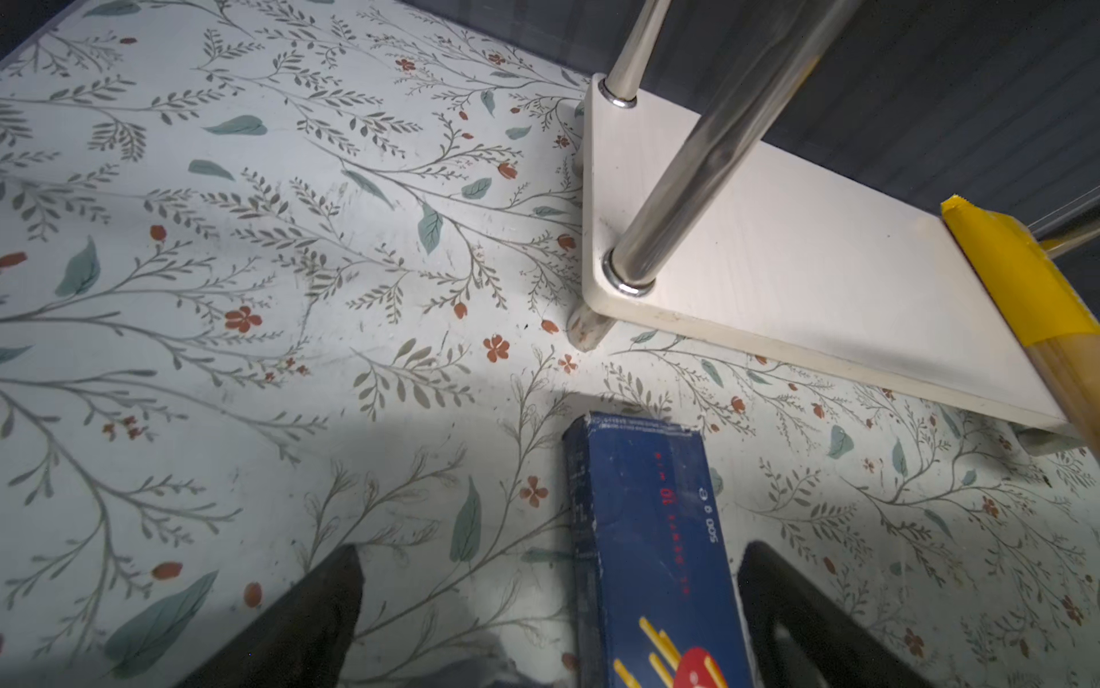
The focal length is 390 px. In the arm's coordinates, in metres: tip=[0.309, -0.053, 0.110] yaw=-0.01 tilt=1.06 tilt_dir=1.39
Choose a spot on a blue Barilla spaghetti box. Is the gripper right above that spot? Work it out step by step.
Blue Barilla spaghetti box: at (659, 624)
Spot straight below the gripper: (481, 586)
Gap right in the picture ≈ 0.067 m
Gap up in the picture ≈ -0.013 m
Picture right, in the arm's axes = (cos(yaw), sin(yaw)) = (cos(-0.01), sin(-0.01)) = (1.000, -0.010)
Picture up, in the arm's axes = (-sin(yaw), cos(yaw)) = (0.010, 1.000)
Move = gap right * picture right + gap up * picture up = 0.067 * (1.000, -0.010) + (-0.013) * (0.010, 1.000) = (0.067, -0.014) m
Goal = tip + move = (0.309, -0.053) + (0.067, -0.014) = (0.376, -0.067) m
Length of the move = sqrt(0.067^2 + (-0.014)^2) = 0.068 m
Lined up (within 0.02 m)? 0.068 >= 0.02, so no
